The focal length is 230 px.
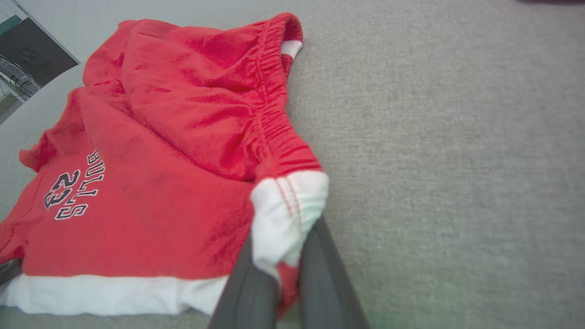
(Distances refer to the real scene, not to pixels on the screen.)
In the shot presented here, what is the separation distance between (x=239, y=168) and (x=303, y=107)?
57mm

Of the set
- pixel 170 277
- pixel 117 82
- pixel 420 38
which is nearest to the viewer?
pixel 170 277

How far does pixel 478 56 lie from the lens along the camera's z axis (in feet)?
0.420

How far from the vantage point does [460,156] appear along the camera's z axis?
99 mm

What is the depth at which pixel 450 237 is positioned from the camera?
0.084 meters

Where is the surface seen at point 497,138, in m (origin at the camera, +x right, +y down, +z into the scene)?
(0.094, -0.010, 0.099)

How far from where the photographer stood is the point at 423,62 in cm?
13.5

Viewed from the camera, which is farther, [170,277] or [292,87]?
[292,87]

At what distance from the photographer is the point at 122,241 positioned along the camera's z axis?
0.124 metres

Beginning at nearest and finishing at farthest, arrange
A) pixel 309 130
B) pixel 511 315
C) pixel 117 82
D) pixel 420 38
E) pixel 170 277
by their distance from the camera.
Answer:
pixel 511 315
pixel 170 277
pixel 309 130
pixel 420 38
pixel 117 82

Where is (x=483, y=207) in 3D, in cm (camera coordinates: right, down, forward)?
(7.6, 1.9, 8.6)

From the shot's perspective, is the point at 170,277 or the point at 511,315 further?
the point at 170,277

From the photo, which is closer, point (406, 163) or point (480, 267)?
point (480, 267)

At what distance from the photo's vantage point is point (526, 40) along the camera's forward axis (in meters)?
0.126

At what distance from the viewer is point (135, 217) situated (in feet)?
0.419

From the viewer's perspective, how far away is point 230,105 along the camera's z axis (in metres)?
0.132

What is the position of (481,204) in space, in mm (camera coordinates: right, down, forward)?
(76, 18, 87)

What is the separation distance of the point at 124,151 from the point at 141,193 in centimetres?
3.2

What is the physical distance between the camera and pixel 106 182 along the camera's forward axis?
0.521 ft

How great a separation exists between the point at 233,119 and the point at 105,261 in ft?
0.348

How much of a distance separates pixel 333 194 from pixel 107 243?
0.132 meters

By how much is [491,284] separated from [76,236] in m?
0.216

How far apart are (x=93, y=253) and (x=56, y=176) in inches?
4.52
